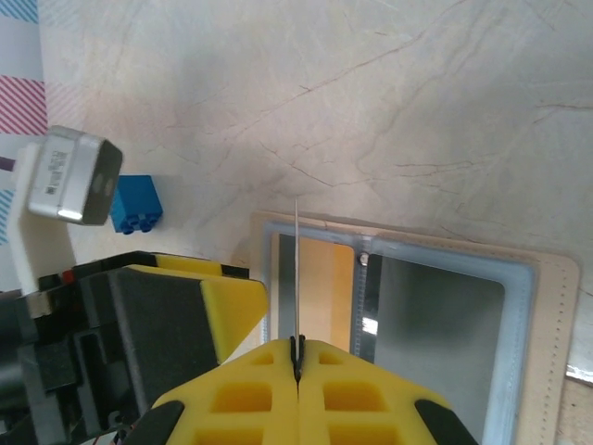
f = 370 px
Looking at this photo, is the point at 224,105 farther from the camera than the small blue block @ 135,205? no
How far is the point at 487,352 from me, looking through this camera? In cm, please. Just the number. 13.3
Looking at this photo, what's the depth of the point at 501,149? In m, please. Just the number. 0.128
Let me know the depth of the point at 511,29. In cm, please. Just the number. 12.2
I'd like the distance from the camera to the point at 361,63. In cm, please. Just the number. 16.3
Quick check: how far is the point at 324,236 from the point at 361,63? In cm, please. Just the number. 8.3
